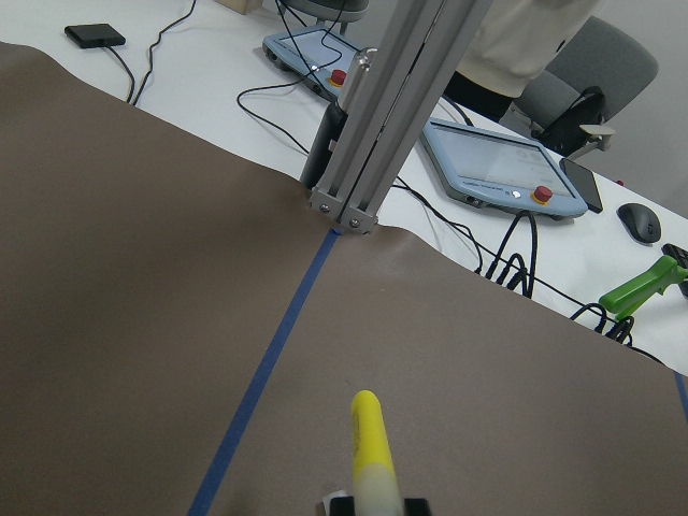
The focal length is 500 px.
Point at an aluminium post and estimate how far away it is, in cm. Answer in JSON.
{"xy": [376, 109], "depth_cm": 42.1}
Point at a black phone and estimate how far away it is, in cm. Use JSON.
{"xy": [582, 184], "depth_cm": 103.8}
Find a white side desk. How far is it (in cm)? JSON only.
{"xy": [182, 66], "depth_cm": 81.4}
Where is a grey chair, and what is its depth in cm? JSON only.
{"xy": [602, 76], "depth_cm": 193.0}
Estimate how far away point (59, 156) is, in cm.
42.6
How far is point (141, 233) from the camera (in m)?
0.402
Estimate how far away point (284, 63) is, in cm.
92.0
